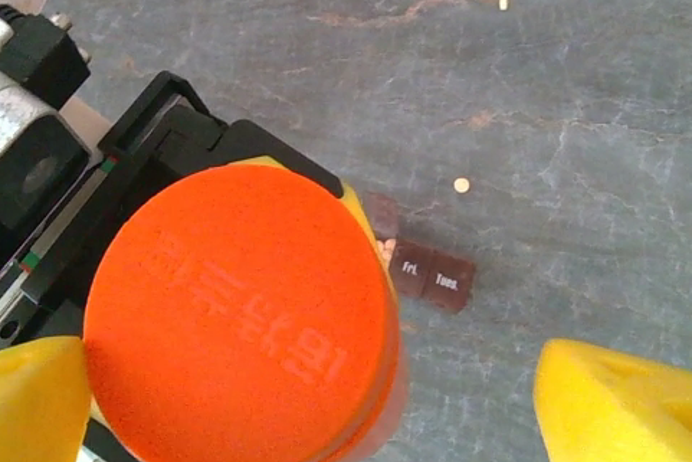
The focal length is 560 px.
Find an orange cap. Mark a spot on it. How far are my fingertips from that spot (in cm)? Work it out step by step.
Where the fingertips would meet: pixel (314, 365), depth ≈ 9.3 cm
Orange cap: pixel (243, 327), depth ≈ 8.6 cm
Forward = object depth - fingertip depth = 8.6 - 9.3 = -0.7 cm
Right of the fingertips ≈ -1.1 cm
Down from the fingertips ≈ -0.9 cm
Total distance = sqrt(forward^2 + right^2 + down^2) = sqrt((-0.7)^2 + (-1.1)^2 + (-0.9)^2) = 1.6 cm
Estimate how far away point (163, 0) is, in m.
0.60
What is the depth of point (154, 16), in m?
0.60
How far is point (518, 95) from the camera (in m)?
0.43
